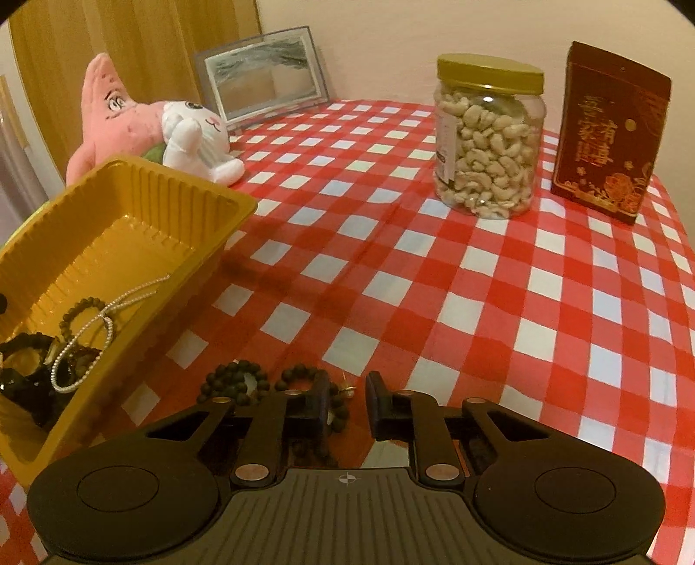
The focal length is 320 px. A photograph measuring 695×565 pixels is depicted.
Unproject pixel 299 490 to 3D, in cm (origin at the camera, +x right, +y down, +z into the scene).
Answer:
(-0.9, 3.5, 5.2)

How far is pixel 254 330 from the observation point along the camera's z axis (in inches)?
8.61

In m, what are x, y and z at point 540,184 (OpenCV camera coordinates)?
(0.214, -0.128, 0.295)

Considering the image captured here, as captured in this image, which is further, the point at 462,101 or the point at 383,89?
the point at 383,89

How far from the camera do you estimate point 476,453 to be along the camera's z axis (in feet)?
0.23

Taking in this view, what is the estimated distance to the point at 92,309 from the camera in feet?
0.74

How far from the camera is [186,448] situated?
0.06 metres

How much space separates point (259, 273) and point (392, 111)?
16.01 inches

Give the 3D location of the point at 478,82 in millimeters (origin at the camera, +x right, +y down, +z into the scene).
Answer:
(97, -161, 185)

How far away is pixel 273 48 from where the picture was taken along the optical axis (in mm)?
445

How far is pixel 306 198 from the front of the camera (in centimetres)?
32.0

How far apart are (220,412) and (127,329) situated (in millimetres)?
128

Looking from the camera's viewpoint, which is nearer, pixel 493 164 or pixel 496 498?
pixel 496 498

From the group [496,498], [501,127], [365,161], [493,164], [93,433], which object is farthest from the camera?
[365,161]

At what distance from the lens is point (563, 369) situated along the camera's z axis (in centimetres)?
16.4

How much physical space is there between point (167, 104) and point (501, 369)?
0.53 metres

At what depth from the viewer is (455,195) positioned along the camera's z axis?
27.0cm

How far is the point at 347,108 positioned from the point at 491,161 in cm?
39.5

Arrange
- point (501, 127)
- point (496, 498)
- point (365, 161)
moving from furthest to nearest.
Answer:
point (365, 161) → point (501, 127) → point (496, 498)

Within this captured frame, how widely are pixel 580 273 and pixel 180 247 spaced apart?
354 mm

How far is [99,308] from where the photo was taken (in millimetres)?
225

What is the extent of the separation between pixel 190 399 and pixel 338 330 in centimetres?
10.9

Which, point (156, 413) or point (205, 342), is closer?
point (156, 413)
